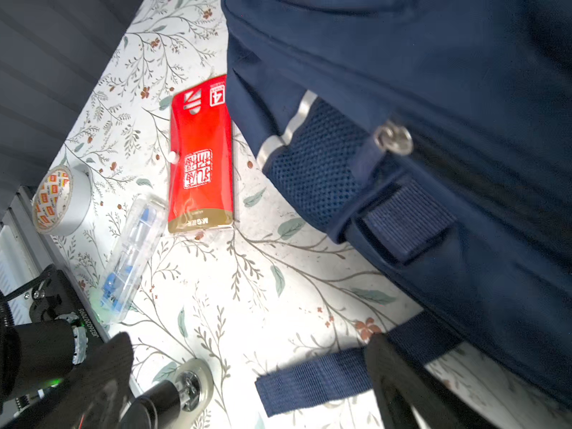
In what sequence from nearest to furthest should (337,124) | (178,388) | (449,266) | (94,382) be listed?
(94,382), (449,266), (337,124), (178,388)

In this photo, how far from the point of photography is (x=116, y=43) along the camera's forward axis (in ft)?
1.255

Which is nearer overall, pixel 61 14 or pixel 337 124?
pixel 337 124

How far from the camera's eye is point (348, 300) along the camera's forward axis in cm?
18.8

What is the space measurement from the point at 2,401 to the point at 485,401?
1.121 ft

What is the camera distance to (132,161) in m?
0.287

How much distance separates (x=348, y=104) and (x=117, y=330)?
0.299 meters

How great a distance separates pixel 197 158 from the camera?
0.245 m

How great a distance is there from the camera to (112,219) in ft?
0.911

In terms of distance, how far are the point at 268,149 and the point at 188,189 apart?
116mm

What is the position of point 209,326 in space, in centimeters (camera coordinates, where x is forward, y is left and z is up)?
(21.4, 7.1, -9.6)

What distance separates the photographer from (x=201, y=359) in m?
0.210

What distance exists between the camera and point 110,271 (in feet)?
0.855

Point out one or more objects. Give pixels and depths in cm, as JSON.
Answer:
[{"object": "loose navy strap", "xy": [314, 374], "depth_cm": 17.4}, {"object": "red box", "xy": [201, 156], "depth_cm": 24.4}]

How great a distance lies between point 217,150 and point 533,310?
232 mm

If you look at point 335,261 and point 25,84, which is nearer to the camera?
point 335,261

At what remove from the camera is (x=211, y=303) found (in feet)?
0.715

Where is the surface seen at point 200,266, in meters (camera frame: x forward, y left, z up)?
(0.230, 0.086, -0.048)
